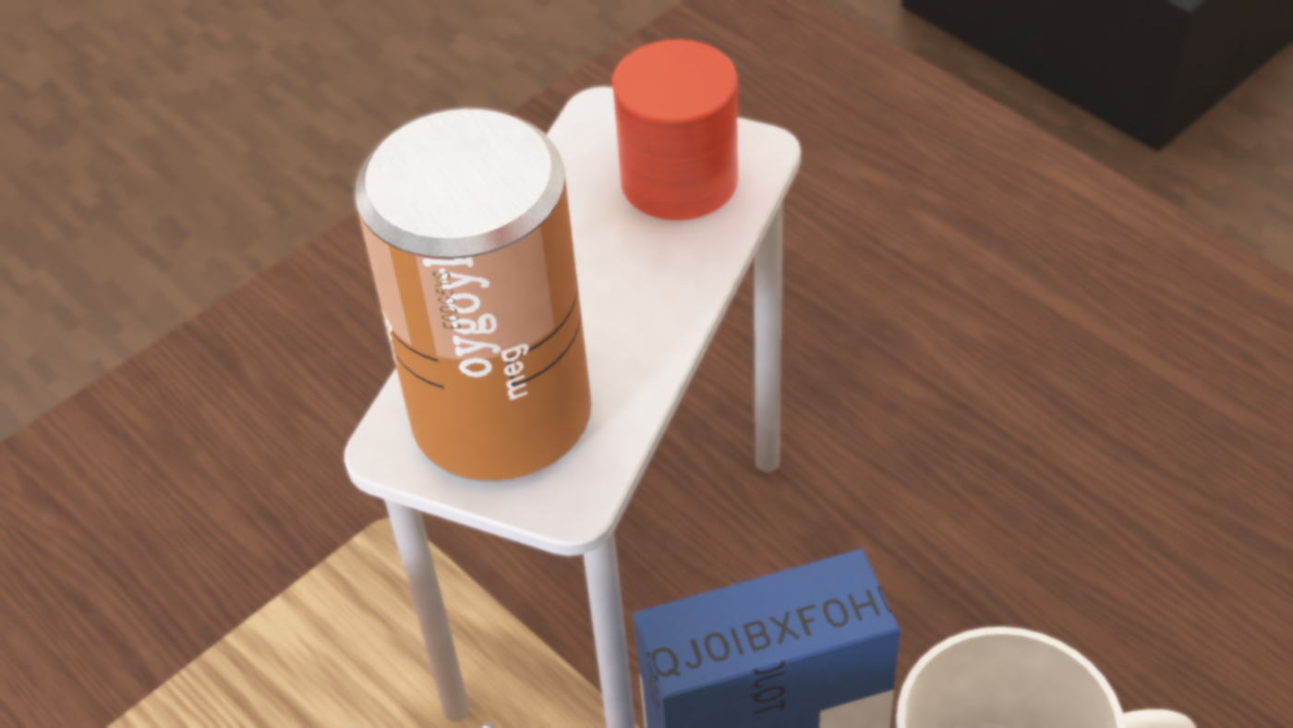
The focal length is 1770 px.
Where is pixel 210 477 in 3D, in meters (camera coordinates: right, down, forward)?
(-0.219, 0.057, 0.891)

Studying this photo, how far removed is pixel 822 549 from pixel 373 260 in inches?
13.92

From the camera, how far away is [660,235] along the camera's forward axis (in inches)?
27.62

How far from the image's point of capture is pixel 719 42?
1.09 meters

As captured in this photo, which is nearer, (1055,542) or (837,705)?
(837,705)

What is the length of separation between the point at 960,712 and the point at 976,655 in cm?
4.6

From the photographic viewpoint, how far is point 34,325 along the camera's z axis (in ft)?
7.26

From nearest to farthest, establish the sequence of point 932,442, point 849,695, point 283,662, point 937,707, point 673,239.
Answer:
point 849,695 → point 673,239 → point 937,707 → point 283,662 → point 932,442

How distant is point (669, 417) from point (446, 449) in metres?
0.09

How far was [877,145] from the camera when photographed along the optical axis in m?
1.02

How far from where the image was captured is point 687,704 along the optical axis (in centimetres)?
60.5

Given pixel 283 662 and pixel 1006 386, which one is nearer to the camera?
pixel 283 662

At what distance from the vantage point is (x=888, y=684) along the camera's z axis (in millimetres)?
637

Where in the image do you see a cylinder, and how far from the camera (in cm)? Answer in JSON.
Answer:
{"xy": [677, 129], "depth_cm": 66.8}

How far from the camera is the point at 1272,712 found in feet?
2.55

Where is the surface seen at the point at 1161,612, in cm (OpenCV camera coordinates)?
(23.6, 11.4, 81.3)

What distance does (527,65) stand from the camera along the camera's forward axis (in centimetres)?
248.9

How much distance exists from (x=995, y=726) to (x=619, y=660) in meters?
0.19
